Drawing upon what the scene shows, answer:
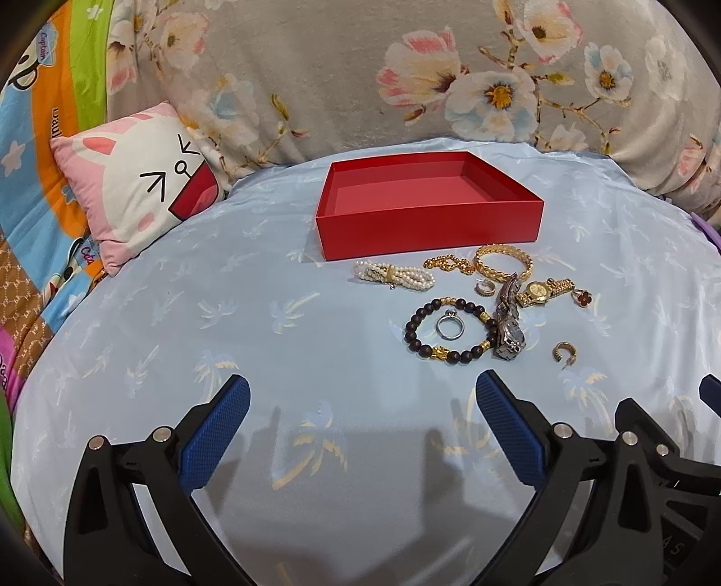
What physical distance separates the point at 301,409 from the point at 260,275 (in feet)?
0.548

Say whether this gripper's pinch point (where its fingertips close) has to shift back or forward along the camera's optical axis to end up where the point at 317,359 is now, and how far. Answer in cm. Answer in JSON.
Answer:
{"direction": "forward", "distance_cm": 5.4}

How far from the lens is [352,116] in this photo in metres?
0.513

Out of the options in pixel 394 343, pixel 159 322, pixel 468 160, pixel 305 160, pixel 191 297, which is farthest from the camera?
pixel 305 160

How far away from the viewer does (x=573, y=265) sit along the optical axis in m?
0.226

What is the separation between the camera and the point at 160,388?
170 mm

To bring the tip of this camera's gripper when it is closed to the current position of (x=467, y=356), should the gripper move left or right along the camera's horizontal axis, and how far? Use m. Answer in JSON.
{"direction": "right", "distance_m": 0.067}

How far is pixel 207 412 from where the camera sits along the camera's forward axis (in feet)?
0.255

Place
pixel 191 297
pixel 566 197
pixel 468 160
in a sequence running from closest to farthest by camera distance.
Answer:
pixel 191 297
pixel 566 197
pixel 468 160

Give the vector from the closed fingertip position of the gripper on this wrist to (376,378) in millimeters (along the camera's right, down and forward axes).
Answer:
(10, 19, 36)

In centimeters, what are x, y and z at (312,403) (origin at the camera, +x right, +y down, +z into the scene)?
(-3.0, 6.7, 15.7)

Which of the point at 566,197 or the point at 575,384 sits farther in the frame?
the point at 566,197

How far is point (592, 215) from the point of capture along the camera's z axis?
11.62 inches

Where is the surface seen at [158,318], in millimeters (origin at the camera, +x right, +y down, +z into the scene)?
(-218, 27, 240)

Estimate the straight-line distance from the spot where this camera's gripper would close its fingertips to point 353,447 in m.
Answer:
0.049

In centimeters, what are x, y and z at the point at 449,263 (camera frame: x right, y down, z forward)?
(8.4, -2.8, 25.3)

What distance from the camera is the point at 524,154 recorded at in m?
0.483

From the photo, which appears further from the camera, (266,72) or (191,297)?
(266,72)

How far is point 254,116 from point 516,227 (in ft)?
1.898

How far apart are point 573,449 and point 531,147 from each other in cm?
68.5

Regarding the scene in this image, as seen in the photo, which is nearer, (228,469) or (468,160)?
(228,469)

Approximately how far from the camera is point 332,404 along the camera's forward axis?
0.156 m

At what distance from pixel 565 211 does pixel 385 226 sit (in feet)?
0.910

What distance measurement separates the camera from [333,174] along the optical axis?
432mm

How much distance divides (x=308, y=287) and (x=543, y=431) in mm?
218

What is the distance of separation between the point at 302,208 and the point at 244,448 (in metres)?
0.362

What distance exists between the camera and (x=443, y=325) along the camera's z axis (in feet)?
0.637
